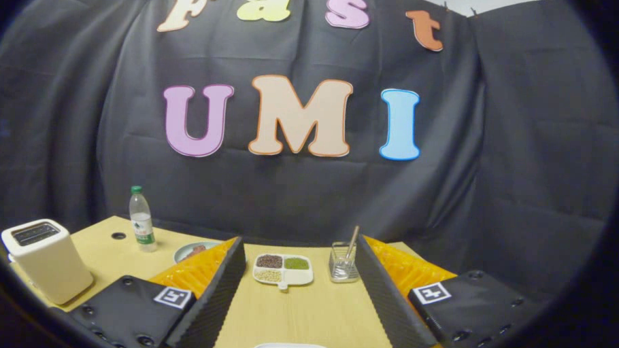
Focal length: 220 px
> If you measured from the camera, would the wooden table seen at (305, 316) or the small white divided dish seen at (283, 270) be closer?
The wooden table.
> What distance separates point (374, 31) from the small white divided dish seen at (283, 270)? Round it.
Around 105cm.
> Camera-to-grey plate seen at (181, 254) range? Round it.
Around 54cm.
